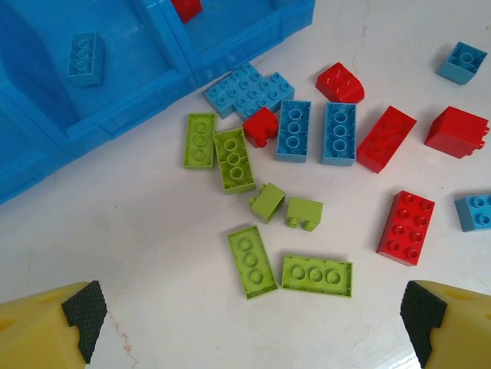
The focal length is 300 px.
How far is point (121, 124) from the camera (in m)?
0.32
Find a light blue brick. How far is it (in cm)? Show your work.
Pixel: (292, 149)
Edge pixels: (279, 130), (308, 132)
Size in the image = sqrt((308 - 279)^2 + (132 - 130)^2) = 29 px
Physical size ≈ 3.1 cm
Depth = focal length * physical size / size in the image = 300 * 3.1 / 29 = 32.1 cm
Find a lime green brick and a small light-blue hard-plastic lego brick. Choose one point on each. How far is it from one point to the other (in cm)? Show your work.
Lime green brick: pixel (258, 278), depth ≈ 28.7 cm
Small light-blue hard-plastic lego brick: pixel (340, 124), depth ≈ 31.3 cm
Gap across the image ≈ 17.4 cm
Depth gap = 31.3 - 28.7 = 2.6 cm
Total distance = sqrt(gap across the image^2 + depth gap^2) = sqrt(17.4^2 + 2.6^2) = 17.6 cm
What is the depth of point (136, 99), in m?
0.30
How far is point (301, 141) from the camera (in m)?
0.32
